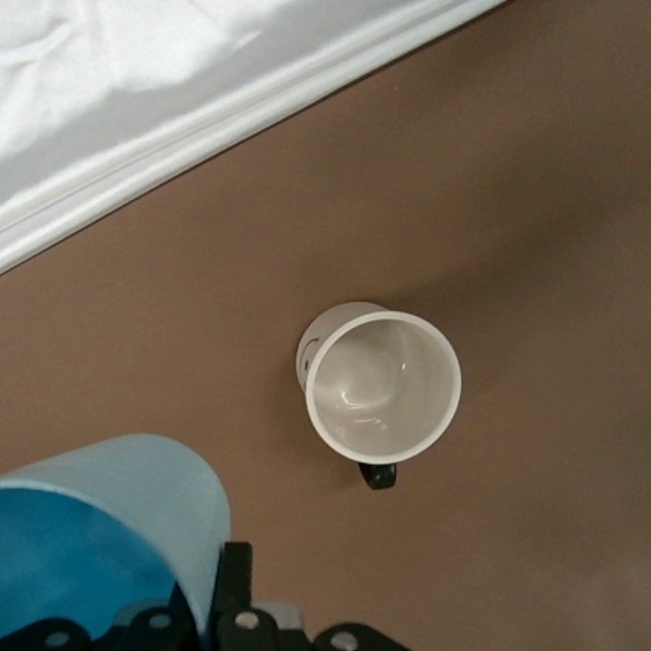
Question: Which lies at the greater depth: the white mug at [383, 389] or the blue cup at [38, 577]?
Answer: It's the white mug.

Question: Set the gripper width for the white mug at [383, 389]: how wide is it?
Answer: I'd say 0.10 metres.

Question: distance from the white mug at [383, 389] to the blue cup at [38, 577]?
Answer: Somewhere around 0.31 metres.

